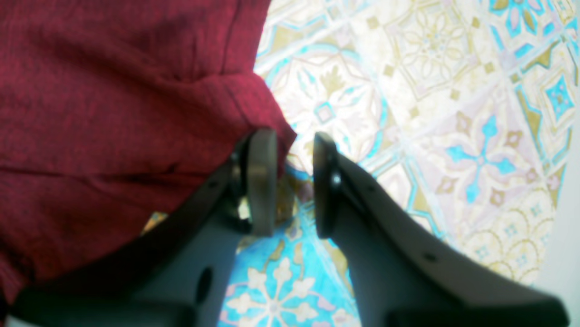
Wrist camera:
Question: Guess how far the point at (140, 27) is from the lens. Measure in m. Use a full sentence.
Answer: The distance from the camera to the point at (140, 27) is 0.133 m.

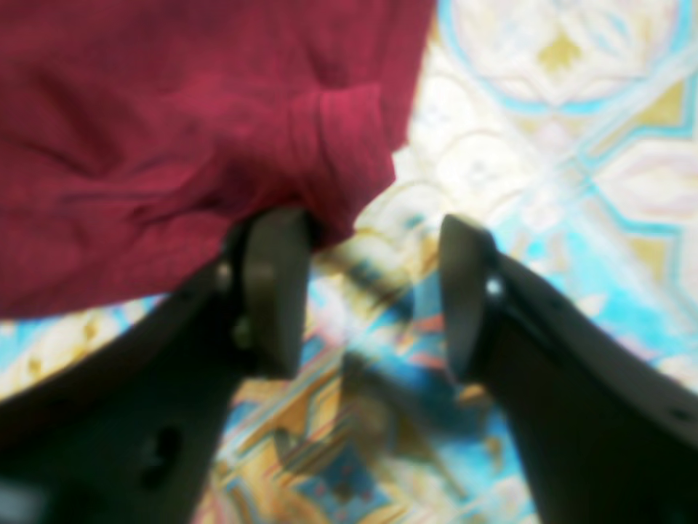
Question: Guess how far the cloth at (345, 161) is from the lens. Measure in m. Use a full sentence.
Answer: The distance from the camera to the cloth at (345, 161) is 0.132 m.

